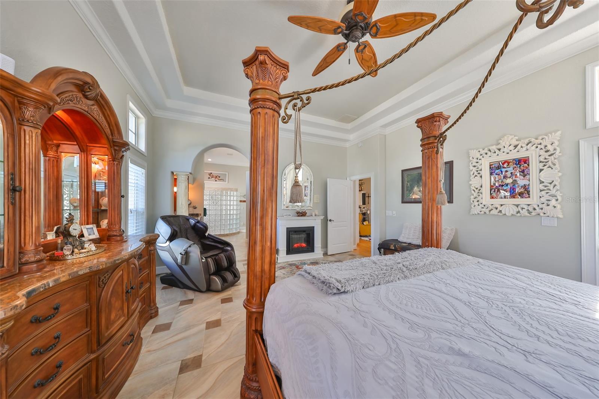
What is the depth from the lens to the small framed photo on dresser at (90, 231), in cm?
158.2
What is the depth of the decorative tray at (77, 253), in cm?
130.7
